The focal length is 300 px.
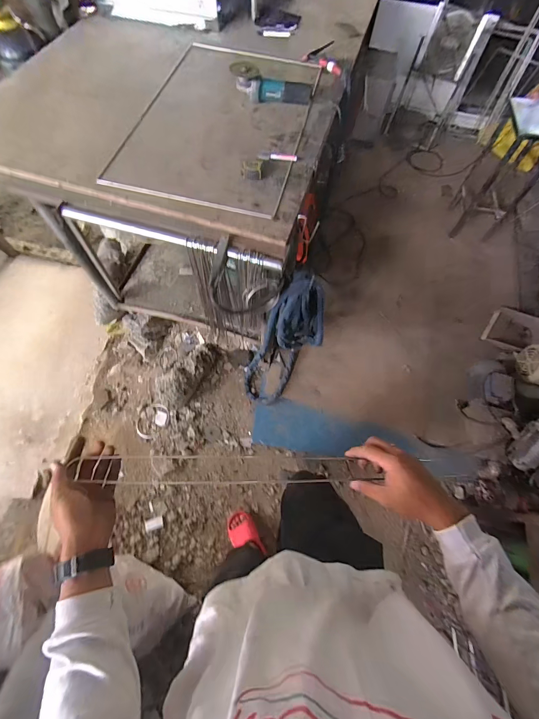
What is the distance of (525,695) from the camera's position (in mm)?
303

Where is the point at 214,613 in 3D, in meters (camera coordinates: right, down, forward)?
(-0.083, 0.384, 0.458)

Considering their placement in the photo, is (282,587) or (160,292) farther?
(160,292)

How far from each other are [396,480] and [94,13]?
234.6 centimetres

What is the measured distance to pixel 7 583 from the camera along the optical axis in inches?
32.91

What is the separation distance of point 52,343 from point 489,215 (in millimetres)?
2809

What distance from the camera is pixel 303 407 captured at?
1477 millimetres

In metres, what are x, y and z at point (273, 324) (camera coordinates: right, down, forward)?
(0.014, -0.135, 1.177)

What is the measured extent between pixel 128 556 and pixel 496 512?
156.6 cm

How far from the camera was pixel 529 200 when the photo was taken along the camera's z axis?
6.561ft

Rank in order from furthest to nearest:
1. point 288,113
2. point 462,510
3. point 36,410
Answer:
point 36,410
point 288,113
point 462,510

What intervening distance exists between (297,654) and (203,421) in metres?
1.30

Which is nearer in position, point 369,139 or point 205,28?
point 205,28

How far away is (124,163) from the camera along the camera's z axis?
0.99m

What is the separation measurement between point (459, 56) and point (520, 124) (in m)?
0.94

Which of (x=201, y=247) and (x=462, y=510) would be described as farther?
(x=201, y=247)

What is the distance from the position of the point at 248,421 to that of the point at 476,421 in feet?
3.38

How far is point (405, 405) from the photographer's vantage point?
149.5 cm

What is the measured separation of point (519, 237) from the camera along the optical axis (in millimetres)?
2061

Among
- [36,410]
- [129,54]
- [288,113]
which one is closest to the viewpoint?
[288,113]

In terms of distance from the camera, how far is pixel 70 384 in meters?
1.84

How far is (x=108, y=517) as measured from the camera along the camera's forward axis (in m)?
0.44

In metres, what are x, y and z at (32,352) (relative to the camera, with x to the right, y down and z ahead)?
(-1.518, -0.043, 1.940)
